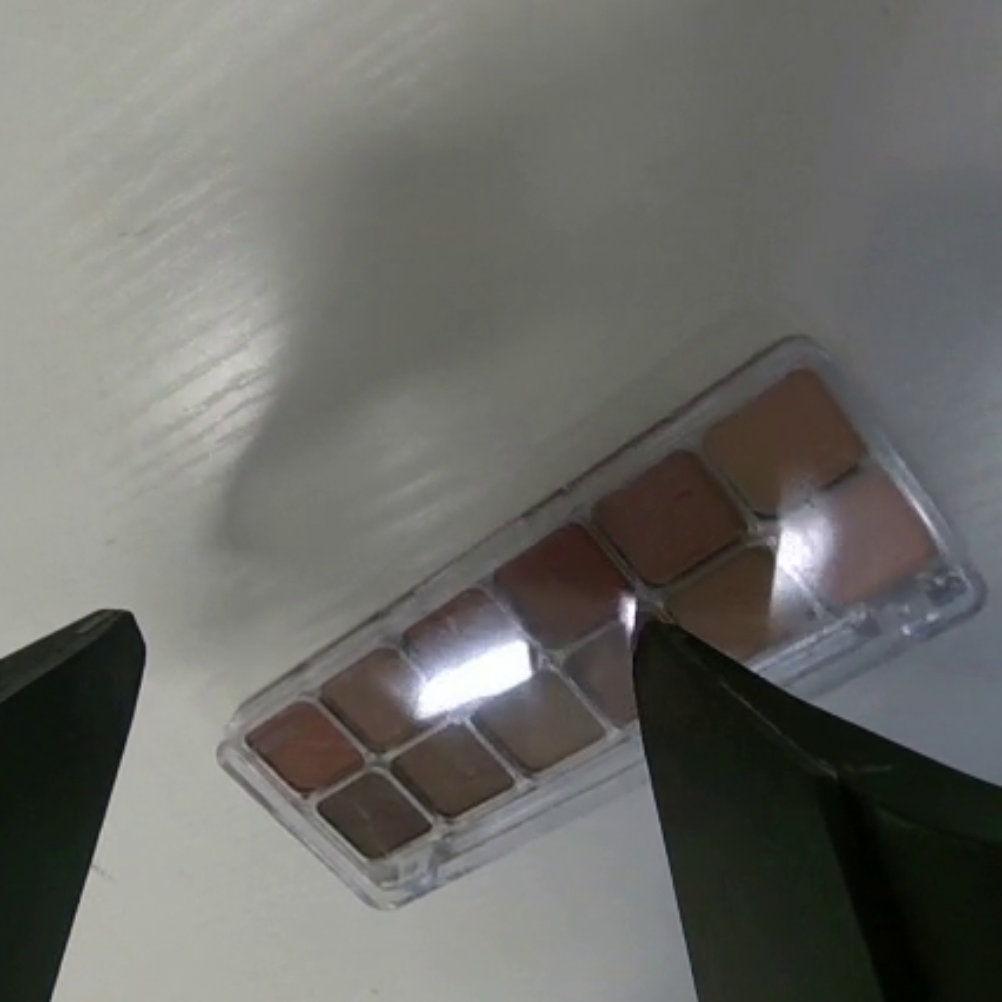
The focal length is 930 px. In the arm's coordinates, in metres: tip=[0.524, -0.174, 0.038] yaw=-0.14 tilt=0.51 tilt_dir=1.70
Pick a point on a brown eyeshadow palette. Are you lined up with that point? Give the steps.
Brown eyeshadow palette: pixel (608, 610)
Where the gripper would land: (400, 588)
Gap right in the picture ~ 0.036 m
Gap up in the picture ~ 0.000 m
Picture right, in the arm's axes = (cos(yaw), sin(yaw)) = (cos(-0.14), sin(-0.14)) = (0.990, -0.140)
Picture up, in the arm's axes = (-sin(yaw), cos(yaw)) = (0.140, 0.990)
Move = gap right * picture right + gap up * picture up = 0.036 * (0.990, -0.140) + 0.000 * (0.140, 0.990) = (0.036, -0.005) m
Target = tip + move = (0.524, -0.174) + (0.036, -0.005) = (0.560, -0.179) m
Length of the move = sqrt(0.036**2 + (-0.005)**2) = 0.036 m
Lined up (within 0.02 m)? 0.036 >= 0.02, so no
